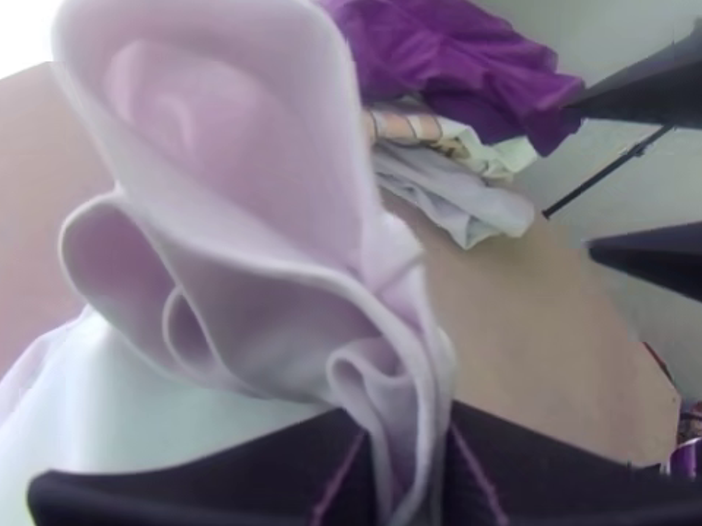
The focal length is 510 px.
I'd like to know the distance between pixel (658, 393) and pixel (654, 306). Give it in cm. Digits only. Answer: 136.1
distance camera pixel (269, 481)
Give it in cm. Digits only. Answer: 5.5
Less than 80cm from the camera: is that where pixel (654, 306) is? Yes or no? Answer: no
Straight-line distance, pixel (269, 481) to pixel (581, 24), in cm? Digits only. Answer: 177.0
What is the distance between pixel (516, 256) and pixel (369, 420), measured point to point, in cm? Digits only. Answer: 47.9
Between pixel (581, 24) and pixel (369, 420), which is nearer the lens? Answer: pixel (369, 420)
